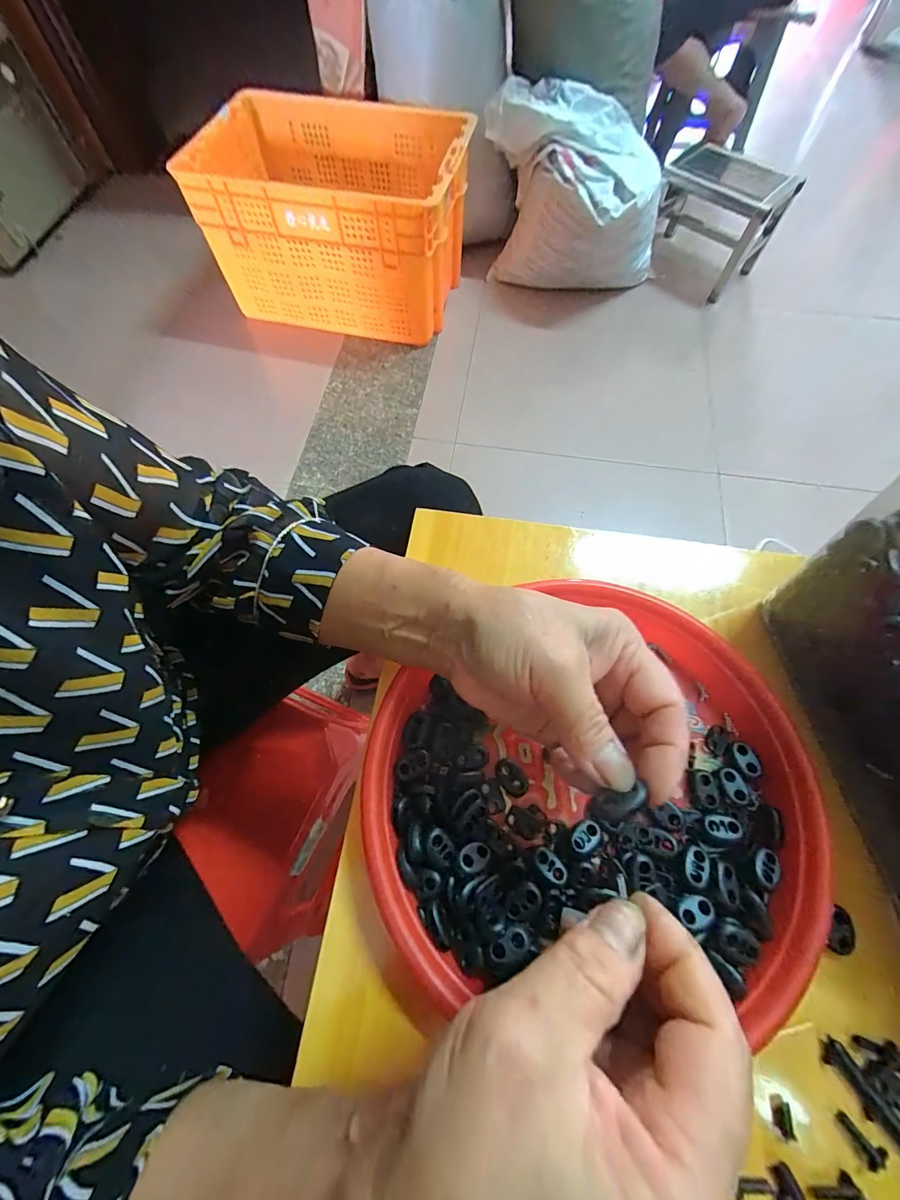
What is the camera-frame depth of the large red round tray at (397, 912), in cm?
23.7
